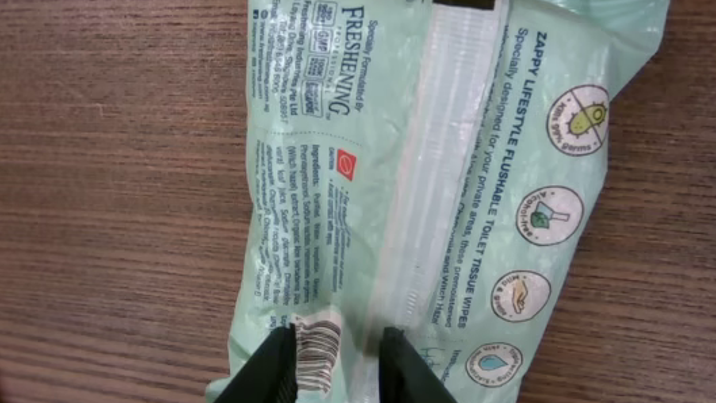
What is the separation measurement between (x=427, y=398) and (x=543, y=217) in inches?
1.77

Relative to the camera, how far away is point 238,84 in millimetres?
117

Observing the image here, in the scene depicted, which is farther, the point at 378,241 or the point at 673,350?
the point at 673,350

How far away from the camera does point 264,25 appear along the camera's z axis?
0.085 metres

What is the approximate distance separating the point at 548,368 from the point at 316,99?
99mm

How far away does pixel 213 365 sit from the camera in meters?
0.143

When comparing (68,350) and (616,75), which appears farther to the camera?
(68,350)

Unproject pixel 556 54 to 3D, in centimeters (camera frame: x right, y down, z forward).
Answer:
(3.6, -2.7, 8.0)

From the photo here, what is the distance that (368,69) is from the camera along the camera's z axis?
3.27 inches

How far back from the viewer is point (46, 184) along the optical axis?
13.4 centimetres

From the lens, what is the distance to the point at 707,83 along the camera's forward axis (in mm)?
102

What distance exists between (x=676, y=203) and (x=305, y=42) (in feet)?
0.319

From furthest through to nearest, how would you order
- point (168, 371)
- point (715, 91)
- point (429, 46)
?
1. point (168, 371)
2. point (715, 91)
3. point (429, 46)

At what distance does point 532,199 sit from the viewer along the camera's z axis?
8.9cm

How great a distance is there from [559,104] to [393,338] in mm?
54

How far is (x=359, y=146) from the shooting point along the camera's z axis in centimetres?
8.9

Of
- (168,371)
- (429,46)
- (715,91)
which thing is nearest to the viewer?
(429,46)

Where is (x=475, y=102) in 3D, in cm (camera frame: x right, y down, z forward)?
(2.2, -1.8, 8.1)

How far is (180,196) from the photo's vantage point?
0.420 feet

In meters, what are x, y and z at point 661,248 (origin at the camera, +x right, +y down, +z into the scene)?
(0.076, 0.012, 0.114)

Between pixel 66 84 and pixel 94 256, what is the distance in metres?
0.054

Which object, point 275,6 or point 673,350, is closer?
point 275,6

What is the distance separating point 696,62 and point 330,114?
0.085 meters
